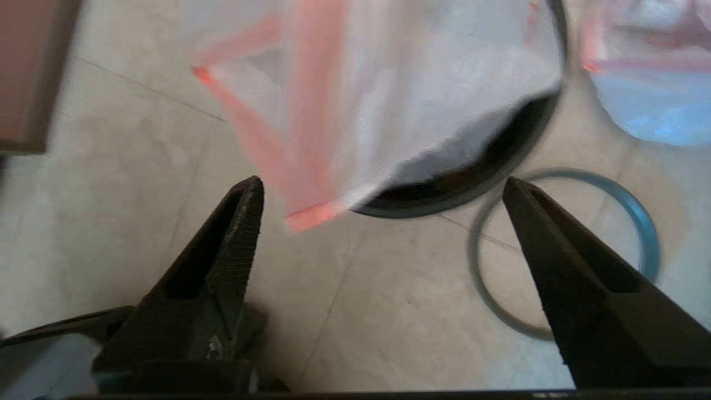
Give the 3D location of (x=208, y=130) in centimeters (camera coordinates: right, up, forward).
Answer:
(-25.0, 11.8, 60.8)

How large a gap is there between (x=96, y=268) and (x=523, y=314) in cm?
75.5

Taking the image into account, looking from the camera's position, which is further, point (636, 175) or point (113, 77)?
point (113, 77)

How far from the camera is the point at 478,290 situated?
0.547 m

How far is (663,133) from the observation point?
432 mm

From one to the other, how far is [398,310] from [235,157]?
1.213ft

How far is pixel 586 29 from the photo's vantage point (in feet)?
1.556

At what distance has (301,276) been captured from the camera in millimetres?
598

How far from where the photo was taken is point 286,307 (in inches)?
23.90

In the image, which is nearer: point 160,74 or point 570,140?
point 570,140

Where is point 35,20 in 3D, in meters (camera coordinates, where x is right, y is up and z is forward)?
(-0.530, 0.297, 0.593)

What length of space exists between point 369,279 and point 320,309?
99 millimetres

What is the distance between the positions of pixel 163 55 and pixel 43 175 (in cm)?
33.6

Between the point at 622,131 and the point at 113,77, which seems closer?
the point at 622,131

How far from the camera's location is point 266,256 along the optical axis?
1.991 feet

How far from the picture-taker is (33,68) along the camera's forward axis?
2.026 ft

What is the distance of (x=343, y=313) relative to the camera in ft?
1.938
